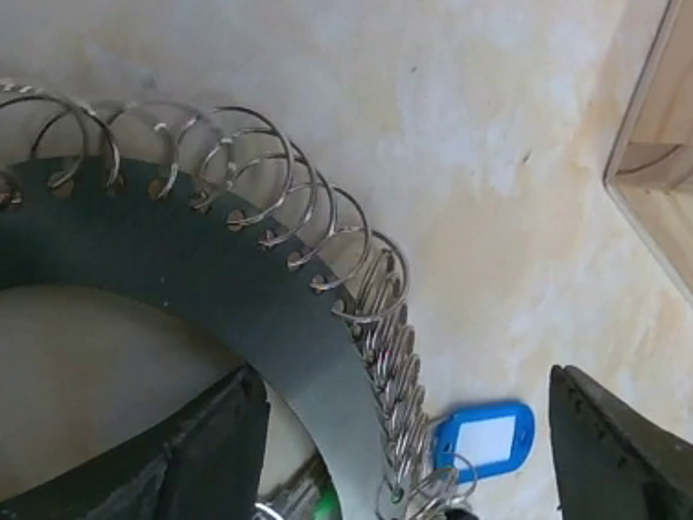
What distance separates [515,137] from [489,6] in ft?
0.120

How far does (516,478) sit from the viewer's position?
231 mm

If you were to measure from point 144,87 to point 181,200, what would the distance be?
0.85 inches

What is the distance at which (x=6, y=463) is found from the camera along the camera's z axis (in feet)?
0.403

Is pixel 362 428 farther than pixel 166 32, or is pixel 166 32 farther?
pixel 362 428

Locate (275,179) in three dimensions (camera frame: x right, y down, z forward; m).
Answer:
(-0.014, -0.016, 0.151)

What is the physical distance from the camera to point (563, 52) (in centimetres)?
21.3

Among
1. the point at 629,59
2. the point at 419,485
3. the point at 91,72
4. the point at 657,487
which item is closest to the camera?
the point at 657,487

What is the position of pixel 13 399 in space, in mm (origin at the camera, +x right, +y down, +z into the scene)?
(-55, 23, 122)

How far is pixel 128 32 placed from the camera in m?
0.127

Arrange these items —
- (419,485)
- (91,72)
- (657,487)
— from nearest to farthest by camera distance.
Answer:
(657,487) → (91,72) → (419,485)

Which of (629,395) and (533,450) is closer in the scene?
(533,450)

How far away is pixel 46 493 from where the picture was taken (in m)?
0.085

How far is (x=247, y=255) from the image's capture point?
0.438ft

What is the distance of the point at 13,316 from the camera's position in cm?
12.1

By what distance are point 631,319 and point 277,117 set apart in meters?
0.180

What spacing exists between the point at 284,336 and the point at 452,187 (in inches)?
2.73

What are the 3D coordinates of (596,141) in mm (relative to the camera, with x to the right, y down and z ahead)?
(82, -39, 232)

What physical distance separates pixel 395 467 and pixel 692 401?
0.214 metres

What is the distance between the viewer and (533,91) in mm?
206

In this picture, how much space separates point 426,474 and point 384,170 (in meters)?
0.082

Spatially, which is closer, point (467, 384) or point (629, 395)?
point (467, 384)

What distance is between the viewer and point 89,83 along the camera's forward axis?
0.124 metres
